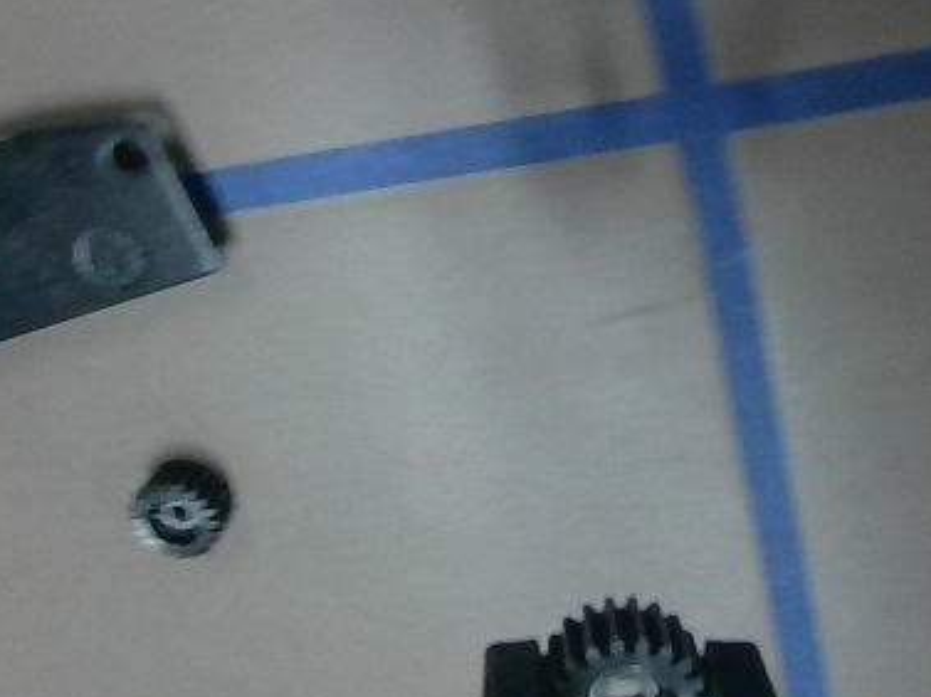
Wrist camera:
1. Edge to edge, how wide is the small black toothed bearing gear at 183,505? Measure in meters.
0.022 m
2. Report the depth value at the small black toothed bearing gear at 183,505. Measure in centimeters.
26.7 cm
